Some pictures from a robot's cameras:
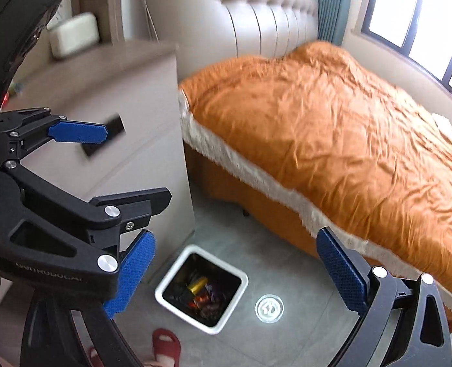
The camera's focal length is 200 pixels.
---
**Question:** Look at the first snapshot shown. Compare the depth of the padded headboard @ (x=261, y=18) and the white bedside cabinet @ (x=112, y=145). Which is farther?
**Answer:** The padded headboard.

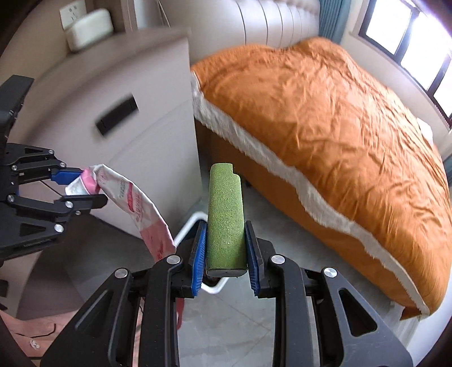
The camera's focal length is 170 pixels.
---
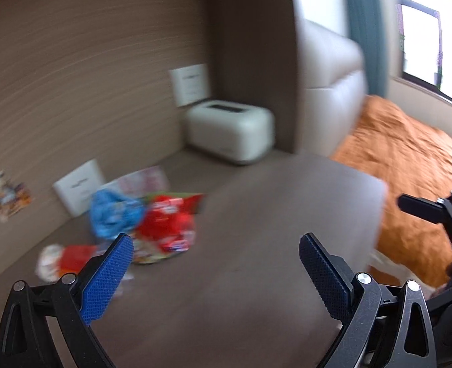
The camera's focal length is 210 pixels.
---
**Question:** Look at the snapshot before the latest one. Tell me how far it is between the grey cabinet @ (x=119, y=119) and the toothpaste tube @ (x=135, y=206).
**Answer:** About 0.184 m.

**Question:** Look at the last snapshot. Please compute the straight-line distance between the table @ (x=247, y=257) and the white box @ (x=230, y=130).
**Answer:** About 0.223 m.

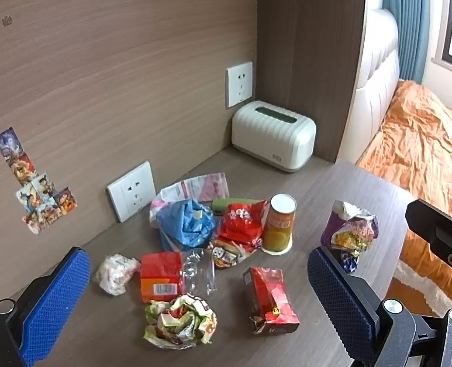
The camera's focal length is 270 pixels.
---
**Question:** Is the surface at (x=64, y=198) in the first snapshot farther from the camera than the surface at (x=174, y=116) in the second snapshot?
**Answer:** No.

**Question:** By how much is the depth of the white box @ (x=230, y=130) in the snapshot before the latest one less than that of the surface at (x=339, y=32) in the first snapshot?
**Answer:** 0.925 m.

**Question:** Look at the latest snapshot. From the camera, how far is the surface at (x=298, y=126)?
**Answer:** About 0.517 m.

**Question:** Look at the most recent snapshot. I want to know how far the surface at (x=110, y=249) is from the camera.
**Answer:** About 0.405 m.

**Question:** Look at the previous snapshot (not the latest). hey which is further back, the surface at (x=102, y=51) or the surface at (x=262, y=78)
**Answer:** The surface at (x=262, y=78).

